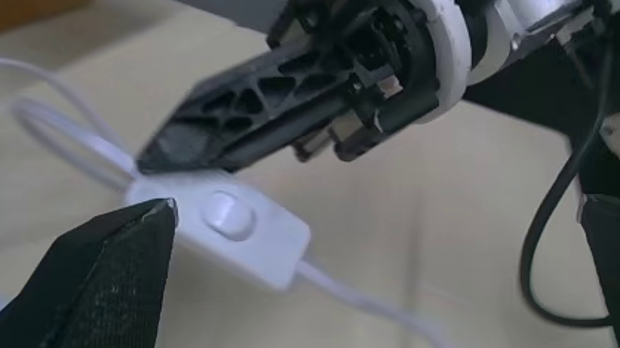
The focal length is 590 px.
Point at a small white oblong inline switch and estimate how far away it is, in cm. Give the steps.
Location: (229, 215)
Endpoints: (205, 201), (252, 230)
Apparent size = √((252 - 205)² + (230 - 201)²) = 55 px
Real size ≈ 1.6 cm
Distance from the camera = focal length · real size / apparent size = 590 · 1.6 / 55 = 17.2 cm
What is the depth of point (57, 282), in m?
0.07
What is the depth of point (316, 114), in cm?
19.8
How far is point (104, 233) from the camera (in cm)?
7.7
